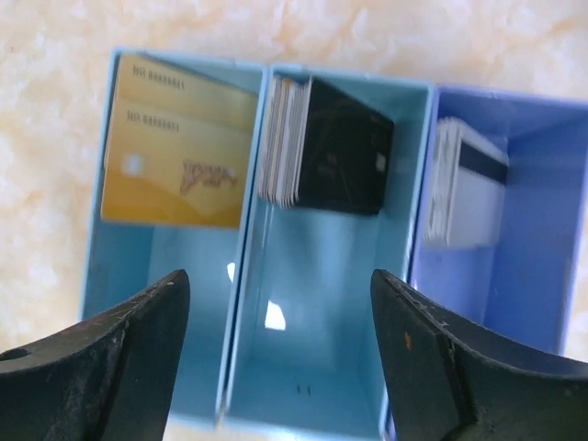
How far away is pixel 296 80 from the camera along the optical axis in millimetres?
183

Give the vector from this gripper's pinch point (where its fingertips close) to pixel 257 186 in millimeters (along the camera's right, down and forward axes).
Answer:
(-11, -37, 31)

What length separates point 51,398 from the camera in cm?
6.0

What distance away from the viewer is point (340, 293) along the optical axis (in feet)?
0.828

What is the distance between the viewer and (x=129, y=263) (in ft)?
0.737

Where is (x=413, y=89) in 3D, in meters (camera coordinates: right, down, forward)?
(0.054, -0.059, 0.180)

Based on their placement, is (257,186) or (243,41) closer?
(257,186)

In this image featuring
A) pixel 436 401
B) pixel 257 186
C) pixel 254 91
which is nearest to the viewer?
pixel 436 401

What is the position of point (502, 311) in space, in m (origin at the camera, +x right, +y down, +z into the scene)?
(0.121, 0.053, 0.229)

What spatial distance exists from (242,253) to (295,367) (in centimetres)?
10.7

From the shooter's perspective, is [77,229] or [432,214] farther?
[77,229]

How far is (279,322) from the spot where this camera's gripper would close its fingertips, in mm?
114

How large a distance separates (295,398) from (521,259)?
0.473 feet

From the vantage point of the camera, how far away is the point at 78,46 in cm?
25.5

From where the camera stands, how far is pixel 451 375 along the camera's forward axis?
77 millimetres

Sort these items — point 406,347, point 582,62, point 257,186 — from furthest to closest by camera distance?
point 582,62 → point 257,186 → point 406,347

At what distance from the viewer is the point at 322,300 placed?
9.97 inches

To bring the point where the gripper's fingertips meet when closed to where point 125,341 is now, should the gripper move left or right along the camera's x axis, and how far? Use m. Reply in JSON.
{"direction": "left", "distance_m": 0.032}

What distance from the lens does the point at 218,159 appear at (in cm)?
20.6

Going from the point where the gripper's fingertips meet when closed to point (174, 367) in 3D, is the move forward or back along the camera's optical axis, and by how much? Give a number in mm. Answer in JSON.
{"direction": "back", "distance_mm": 24}

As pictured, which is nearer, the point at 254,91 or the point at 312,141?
the point at 312,141

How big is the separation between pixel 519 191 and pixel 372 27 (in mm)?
133

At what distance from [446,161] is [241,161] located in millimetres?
104

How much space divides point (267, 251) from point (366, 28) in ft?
0.501

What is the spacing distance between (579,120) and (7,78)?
331 millimetres

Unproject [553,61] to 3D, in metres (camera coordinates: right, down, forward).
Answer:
(0.161, -0.099, 0.247)

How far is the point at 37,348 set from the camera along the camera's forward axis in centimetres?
7.7
